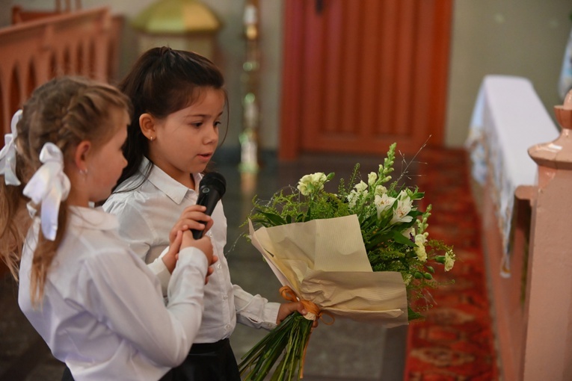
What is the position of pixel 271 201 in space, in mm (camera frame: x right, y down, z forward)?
(-32, 24, 3529)

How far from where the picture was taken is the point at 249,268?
864cm

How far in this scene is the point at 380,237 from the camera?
3.30 metres

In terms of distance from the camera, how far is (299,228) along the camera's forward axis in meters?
3.22

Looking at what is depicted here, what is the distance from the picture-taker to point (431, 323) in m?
7.27

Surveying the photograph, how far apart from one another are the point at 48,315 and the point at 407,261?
93 cm

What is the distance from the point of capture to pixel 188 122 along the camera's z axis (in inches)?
129

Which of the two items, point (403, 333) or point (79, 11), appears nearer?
point (403, 333)

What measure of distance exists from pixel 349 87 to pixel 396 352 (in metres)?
7.78

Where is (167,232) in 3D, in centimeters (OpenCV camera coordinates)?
(-25, 9, 333)

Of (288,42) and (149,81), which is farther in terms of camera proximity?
(288,42)

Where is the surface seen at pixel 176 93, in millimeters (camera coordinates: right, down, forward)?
(-229, -203, 3281)

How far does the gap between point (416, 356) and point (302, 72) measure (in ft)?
26.2

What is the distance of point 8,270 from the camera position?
7648 mm

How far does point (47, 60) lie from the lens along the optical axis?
32.2 ft

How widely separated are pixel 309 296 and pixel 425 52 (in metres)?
10.7

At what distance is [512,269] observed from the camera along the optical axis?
6.26 meters

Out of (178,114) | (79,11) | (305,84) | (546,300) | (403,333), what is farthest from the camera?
(305,84)

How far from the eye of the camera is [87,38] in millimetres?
12148

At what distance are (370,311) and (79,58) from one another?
29.1ft

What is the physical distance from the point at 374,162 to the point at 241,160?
1170mm

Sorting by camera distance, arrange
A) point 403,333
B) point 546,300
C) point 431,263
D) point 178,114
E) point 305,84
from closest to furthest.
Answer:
point 178,114 → point 546,300 → point 403,333 → point 431,263 → point 305,84

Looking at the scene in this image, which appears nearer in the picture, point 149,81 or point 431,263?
point 149,81
